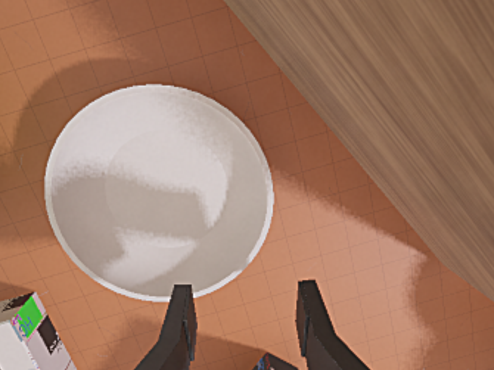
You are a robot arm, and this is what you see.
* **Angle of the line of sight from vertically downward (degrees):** 15
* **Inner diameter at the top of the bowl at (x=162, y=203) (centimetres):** 8.7
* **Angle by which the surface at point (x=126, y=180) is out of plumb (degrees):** 90
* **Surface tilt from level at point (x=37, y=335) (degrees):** 90
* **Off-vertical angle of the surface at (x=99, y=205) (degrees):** 64
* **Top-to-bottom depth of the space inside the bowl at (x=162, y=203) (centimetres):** 1.9
